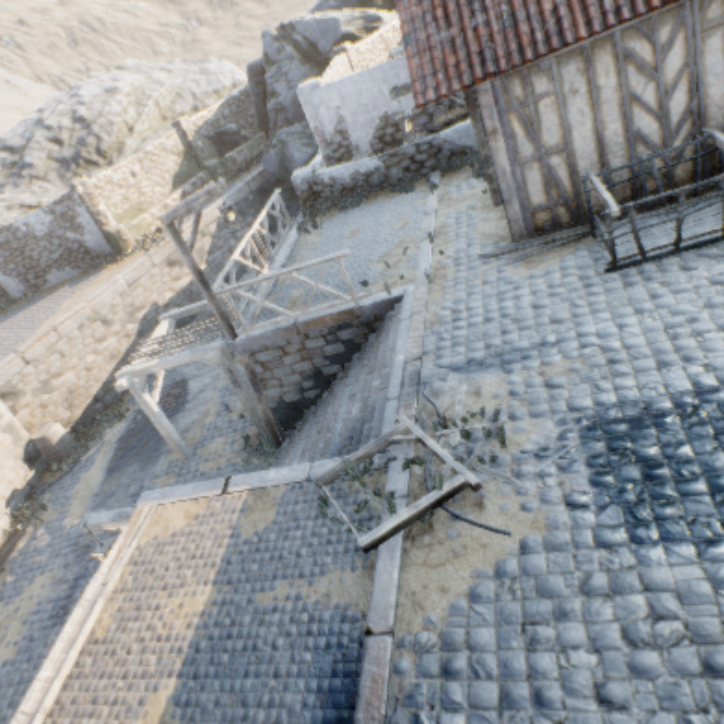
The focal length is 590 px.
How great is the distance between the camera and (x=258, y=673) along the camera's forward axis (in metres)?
5.84

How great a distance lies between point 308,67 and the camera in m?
25.4

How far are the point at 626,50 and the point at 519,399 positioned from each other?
220 inches

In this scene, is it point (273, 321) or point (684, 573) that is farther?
point (273, 321)

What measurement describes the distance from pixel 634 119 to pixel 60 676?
1136cm

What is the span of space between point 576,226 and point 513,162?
1.64m

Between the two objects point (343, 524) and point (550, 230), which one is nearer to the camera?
point (343, 524)

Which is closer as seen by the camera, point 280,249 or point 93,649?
point 93,649

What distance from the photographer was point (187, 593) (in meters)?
7.10

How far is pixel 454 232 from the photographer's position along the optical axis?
12993 millimetres

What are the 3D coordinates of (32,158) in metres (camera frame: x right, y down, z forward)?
(-17.22, -10.54, 29.87)

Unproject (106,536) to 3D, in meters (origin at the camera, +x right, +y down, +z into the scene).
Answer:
(-6.53, 4.44, 14.26)

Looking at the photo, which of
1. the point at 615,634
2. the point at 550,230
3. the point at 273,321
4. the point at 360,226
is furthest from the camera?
the point at 360,226

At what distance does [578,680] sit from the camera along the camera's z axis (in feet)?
15.8

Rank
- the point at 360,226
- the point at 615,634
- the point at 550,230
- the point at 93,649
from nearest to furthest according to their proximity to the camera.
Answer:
the point at 615,634 < the point at 93,649 < the point at 550,230 < the point at 360,226

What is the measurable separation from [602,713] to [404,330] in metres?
6.71

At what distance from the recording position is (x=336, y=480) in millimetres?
7866

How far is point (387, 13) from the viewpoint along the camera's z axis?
2622 centimetres

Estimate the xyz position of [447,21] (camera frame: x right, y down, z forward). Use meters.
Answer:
(1.31, -5.47, 10.11)

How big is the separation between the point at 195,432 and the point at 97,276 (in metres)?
9.91

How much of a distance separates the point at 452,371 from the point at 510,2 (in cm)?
581

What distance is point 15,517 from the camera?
16639 mm

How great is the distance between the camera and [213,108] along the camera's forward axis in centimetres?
2807
